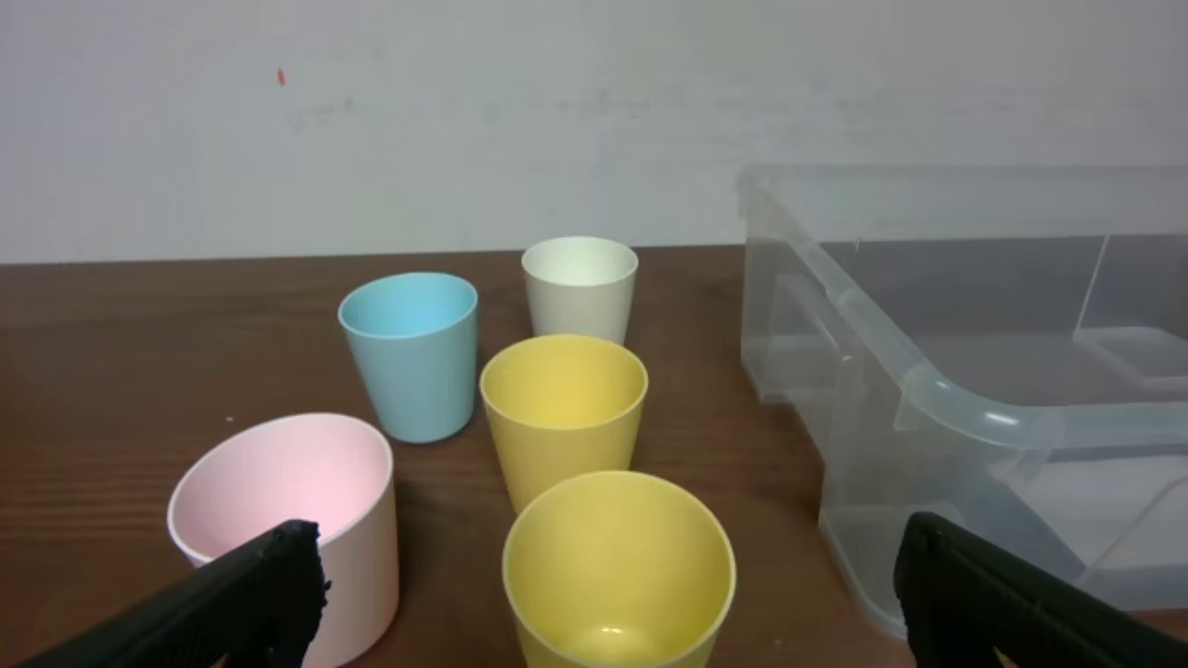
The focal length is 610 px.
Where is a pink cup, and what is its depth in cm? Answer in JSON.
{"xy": [303, 466], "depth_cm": 25.8}
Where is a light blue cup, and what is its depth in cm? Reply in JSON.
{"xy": [405, 316], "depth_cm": 36.3}
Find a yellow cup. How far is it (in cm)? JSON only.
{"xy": [563, 383], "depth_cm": 31.8}
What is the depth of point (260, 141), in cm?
52.6
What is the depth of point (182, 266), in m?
0.56
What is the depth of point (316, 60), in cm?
49.6
